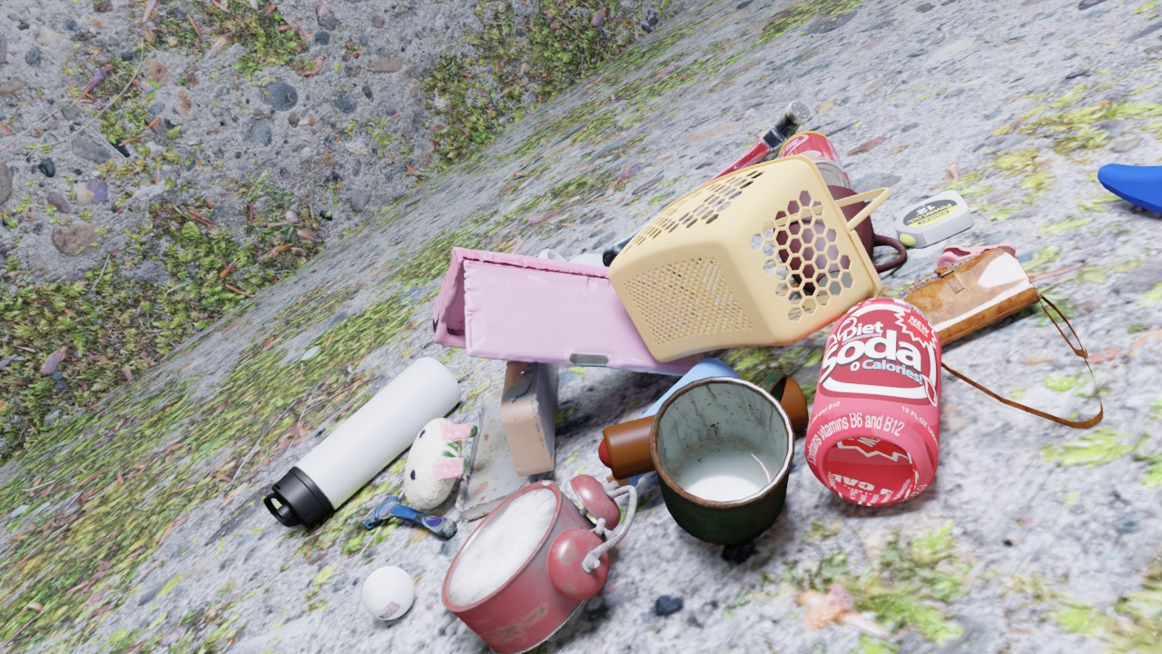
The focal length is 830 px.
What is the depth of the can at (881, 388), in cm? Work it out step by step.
Edge pixels: (877, 298), (869, 506)
Physical size ≈ 13.4 cm
Size in pixels = √((877 − 869)² + (506 − 298)²) = 208 px
Distance = focal length × physical size / size in pixels = 830 × 13.4 / 208 = 53.5 cm
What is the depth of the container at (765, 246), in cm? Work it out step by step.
Edge pixels: (634, 326), (888, 189)
Physical size ≈ 23.1 cm
Size in pixels = √((888 − 634)² + (326 − 189)²) = 289 px
Distance = focal length × physical size / size in pixels = 830 × 23.1 / 289 = 66.3 cm
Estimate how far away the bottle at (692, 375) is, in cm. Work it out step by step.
Edge pixels: (733, 369), (629, 480)
Physical size ≈ 11.8 cm
Size in pixels = √((733 − 629)² + (480 − 369)²) = 152 px
Distance = focal length × physical size / size in pixels = 830 × 11.8 / 152 = 64.4 cm
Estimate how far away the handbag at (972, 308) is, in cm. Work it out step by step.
Edge pixels: (942, 256), (1079, 429)
Physical size ≈ 14.7 cm
Size in pixels = √((1079 − 942)² + (429 − 256)²) = 221 px
Distance = focal length × physical size / size in pixels = 830 × 14.7 / 221 = 55.2 cm
